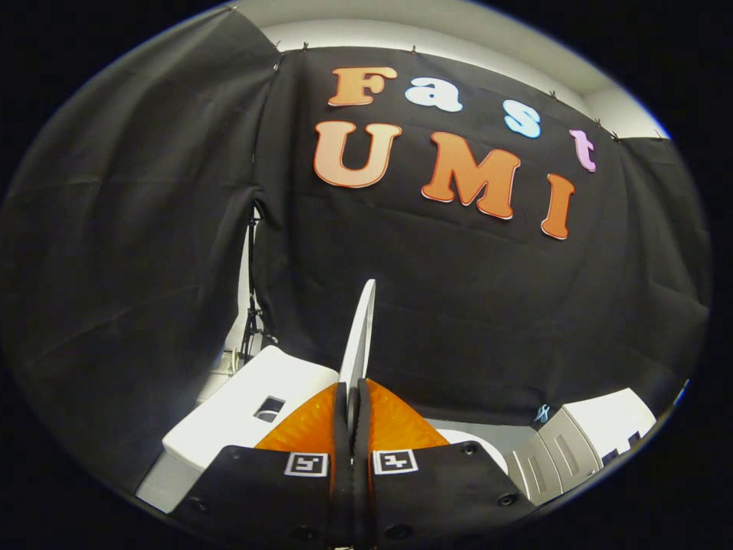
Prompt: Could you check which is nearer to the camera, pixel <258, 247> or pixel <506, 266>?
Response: Pixel <506, 266>.

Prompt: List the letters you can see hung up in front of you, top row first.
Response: F, a, s, t, U, M, I

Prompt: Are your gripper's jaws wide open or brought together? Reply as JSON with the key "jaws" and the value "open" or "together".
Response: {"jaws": "together"}

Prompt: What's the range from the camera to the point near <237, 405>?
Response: 0.352 metres.

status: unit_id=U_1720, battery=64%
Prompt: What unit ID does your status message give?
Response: U_1720

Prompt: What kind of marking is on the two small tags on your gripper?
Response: Each tag has a blocky black-and-white marker pattern on it.

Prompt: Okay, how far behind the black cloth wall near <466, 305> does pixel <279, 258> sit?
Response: 0.239 metres.

